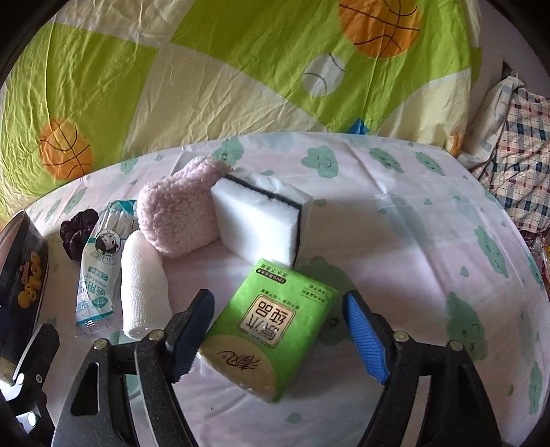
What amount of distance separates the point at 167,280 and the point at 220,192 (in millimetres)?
80

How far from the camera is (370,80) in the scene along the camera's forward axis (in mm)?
225

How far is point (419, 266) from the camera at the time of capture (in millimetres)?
140

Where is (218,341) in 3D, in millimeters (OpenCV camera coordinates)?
(-28, 50, 89)

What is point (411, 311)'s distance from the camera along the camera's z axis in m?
0.118

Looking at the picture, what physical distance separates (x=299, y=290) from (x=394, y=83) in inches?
13.05

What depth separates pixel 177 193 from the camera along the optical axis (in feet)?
0.350

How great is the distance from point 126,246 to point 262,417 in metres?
0.144

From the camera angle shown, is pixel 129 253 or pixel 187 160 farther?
pixel 187 160

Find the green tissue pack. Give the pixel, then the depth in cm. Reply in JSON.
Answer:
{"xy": [270, 330], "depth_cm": 9.3}

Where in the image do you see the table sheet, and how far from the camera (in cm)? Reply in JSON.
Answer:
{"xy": [413, 241], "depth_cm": 15.7}

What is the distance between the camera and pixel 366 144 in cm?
27.4

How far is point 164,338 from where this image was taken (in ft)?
0.222

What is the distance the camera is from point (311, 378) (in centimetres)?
9.7

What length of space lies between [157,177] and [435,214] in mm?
332

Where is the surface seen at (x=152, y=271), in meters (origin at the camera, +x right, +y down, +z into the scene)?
(-0.080, 0.022, 0.117)

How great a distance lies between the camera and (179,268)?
0.477ft

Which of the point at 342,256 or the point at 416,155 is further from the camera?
the point at 416,155
